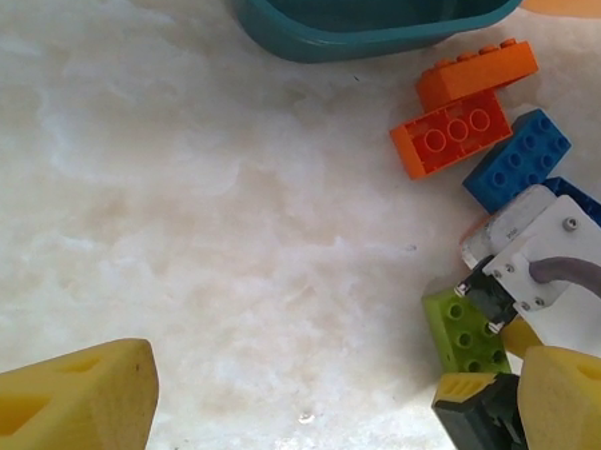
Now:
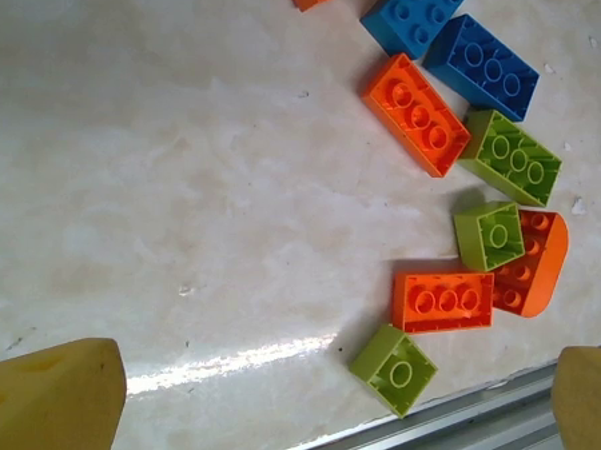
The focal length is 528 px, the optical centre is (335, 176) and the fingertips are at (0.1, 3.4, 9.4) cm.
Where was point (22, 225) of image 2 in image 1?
[186, 355]
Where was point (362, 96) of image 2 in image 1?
[462, 249]
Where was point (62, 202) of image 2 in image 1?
[216, 337]
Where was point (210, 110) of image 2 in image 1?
[333, 263]
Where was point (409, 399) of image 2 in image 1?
out of view
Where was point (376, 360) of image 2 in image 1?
out of view
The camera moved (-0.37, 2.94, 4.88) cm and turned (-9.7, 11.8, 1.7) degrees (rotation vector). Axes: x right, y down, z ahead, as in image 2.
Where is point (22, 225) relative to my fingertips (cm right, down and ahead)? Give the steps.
In image 1: (186, 355)
Lens distortion: small
Corrected for the turn = (186, 355) rotated by (9.7, -11.8, -1.7) degrees = (74, 276)
Shift in x = 74 - 22 = 52 px
Pixels from centre = 74 - 335 = -261 px
Depth = (focal length * move right - pixels from centre * move ahead) / shift = (528 * (-0.37) - (-261) * 4.88) / 52 = (-195.36 - (-1273.68)) / 52 = 1078.32 / 52 = 20.7 cm
Right of the camera: about -12.4 cm
Down from the camera: about 1.9 cm
From the fingertips = (right, down, depth) - fingertips = (-12.4, 1.9, 20.7) - (0.1, 3.4, 9.4) = (-12.5, -1.5, 11.3) cm
Between the fingers? no
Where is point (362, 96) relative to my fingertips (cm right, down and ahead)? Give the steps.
In image 1: (462, 249)
Lens distortion: small
Corrected for the turn = (462, 249) rotated by (9.7, -11.8, -1.7) degrees = (351, 156)
Shift in y = 156 - 96 = 60 px
Pixels from centre = 156 - 176 = -20 px
Depth = (focal length * move down - pixels from centre * move ahead) / shift = (528 * 2.94 - (-20) * 4.88) / 60 = (1552.32 - (-97.6)) / 60 = 1649.92 / 60 = 27.5 cm
Right of the camera = (x - centre x) * depth / focal length = (362 - 335) * 27.5 / 528 = 1.4 cm
Down from the camera = (y - centre y) * depth / focal length = (96 - 176) * 27.5 / 528 = -4.2 cm
From the fingertips = (right, down, depth) - fingertips = (1.4, -4.2, 27.5) - (0.1, 3.4, 9.4) = (1.3, -7.6, 18.1) cm
Between the fingers? no
